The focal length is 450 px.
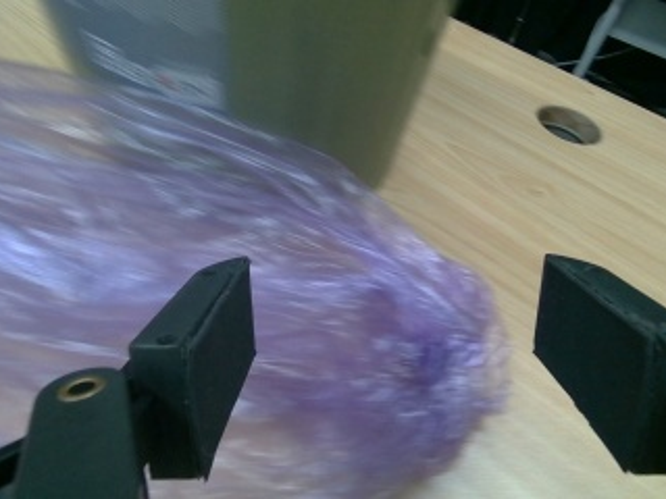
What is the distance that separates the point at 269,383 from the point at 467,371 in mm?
79

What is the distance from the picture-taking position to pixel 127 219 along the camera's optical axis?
0.205m

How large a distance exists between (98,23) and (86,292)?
107mm

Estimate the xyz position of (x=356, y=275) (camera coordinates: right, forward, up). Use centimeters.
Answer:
(1.1, 19.8, -1.1)

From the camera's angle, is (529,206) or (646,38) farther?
(646,38)

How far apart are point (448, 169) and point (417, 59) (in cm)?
9.2

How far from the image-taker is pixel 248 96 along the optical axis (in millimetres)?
186

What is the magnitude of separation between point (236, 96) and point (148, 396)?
0.148 metres

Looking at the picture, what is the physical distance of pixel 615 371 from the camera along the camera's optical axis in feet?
0.240

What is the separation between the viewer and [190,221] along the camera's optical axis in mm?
208

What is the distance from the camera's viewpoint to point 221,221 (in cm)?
20.9

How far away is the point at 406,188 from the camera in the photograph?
253mm

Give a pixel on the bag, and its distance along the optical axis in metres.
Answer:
(329, 290), 0.193 metres

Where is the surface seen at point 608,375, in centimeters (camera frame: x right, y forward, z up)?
(4.7, 7.5, -2.2)

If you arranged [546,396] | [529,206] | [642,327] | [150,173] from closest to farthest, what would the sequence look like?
[642,327]
[546,396]
[150,173]
[529,206]

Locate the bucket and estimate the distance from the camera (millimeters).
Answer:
[331, 71], 175 millimeters

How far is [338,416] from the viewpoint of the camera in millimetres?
162

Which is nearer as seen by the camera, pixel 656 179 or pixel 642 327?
pixel 642 327

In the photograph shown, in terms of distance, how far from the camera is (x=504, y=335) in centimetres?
19.6
